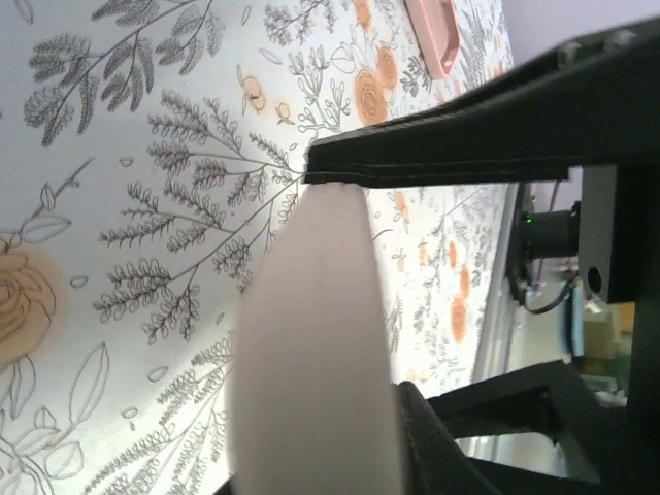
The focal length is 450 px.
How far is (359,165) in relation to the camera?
0.287ft

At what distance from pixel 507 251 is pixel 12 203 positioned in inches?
20.58

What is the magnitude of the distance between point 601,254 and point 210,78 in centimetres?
14.1

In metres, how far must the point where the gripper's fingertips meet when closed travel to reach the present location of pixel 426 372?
0.234

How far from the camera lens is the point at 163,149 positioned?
14.5cm

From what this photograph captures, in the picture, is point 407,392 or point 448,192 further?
point 448,192

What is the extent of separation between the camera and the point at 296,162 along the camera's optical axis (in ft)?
0.668

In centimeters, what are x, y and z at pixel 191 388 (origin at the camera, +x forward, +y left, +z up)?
(14.8, 4.5, -4.6)

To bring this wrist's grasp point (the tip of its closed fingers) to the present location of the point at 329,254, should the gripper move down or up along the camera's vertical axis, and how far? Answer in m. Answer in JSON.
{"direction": "up", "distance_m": 0.033}

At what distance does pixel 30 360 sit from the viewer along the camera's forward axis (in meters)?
0.110

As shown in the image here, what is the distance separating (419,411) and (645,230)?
82 mm

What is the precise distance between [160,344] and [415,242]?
0.209 metres

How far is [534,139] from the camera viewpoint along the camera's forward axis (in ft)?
0.240

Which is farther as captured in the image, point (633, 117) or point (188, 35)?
point (188, 35)

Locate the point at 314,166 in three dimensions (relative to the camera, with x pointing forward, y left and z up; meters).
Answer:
(0.092, 0.003, 0.017)

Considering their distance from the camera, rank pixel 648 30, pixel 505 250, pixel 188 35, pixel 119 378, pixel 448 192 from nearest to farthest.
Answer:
pixel 648 30 → pixel 119 378 → pixel 188 35 → pixel 448 192 → pixel 505 250

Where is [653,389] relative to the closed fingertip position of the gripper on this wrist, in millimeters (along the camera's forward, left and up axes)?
(15, -77, -2)

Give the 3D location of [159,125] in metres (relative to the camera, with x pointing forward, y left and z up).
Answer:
(0.144, 0.055, 0.039)

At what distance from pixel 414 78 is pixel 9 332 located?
0.301 metres

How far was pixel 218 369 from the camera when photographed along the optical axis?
0.158m

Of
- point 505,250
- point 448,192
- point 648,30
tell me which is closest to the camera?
point 648,30

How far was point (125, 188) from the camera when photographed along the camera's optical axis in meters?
0.133

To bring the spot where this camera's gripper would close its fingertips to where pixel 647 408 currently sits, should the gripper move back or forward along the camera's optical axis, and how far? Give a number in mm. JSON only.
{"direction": "forward", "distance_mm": 18}

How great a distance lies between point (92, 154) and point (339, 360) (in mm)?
98

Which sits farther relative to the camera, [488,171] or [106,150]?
[106,150]

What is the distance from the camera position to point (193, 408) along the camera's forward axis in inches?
5.81

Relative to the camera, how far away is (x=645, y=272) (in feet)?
0.369
